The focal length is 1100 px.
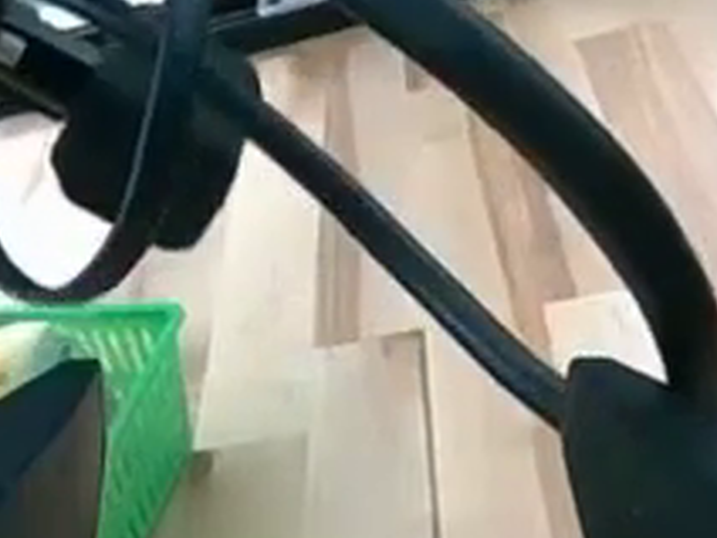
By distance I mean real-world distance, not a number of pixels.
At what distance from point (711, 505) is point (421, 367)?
32.0 centimetres

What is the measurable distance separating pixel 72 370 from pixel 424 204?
0.388m

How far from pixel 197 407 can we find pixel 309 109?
0.706ft

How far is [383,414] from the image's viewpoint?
39.0cm

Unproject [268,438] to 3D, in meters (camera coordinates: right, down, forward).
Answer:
(-0.033, 0.060, 0.395)

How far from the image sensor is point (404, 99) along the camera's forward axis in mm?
563

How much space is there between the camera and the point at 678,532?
89 mm

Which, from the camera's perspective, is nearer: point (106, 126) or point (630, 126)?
point (106, 126)

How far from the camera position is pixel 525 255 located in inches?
17.27

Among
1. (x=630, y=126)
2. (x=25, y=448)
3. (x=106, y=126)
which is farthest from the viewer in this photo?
(x=630, y=126)

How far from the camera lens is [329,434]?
388 mm

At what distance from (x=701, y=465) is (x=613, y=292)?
0.331m

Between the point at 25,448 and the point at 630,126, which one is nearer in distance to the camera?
the point at 25,448

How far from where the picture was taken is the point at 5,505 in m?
0.073

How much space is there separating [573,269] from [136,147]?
0.783 feet

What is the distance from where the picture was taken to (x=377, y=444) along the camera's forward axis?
379 millimetres

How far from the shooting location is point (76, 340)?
1.246ft

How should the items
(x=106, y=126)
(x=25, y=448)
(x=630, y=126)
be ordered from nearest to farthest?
(x=25, y=448)
(x=106, y=126)
(x=630, y=126)

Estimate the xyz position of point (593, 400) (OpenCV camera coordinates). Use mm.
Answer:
(21, 12, 103)

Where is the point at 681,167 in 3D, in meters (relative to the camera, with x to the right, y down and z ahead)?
(0.129, -0.042, 0.458)

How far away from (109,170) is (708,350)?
0.525 ft

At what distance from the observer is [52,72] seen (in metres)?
0.237
